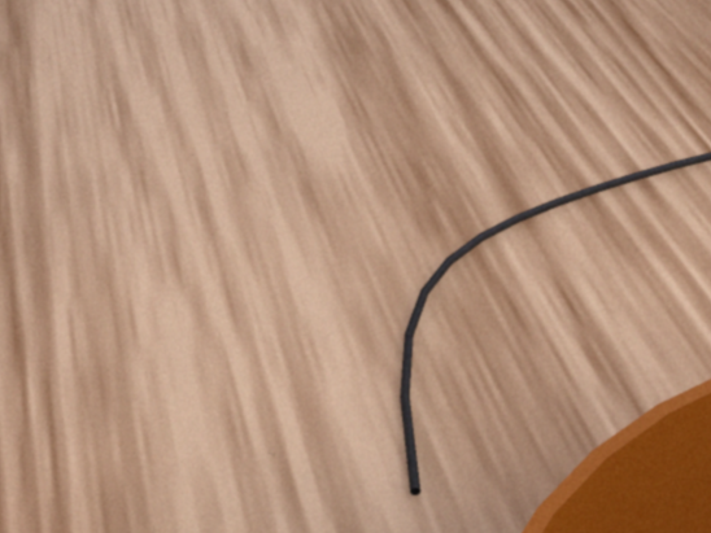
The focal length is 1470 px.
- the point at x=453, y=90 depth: 61.1 cm
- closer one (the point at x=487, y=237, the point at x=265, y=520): the point at x=265, y=520
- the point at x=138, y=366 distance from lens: 46.8 cm
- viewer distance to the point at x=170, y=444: 43.6 cm
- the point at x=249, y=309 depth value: 49.0 cm
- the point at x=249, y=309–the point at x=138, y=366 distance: 4.4 cm
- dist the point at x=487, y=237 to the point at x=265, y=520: 15.3 cm
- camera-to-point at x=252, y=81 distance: 62.7 cm
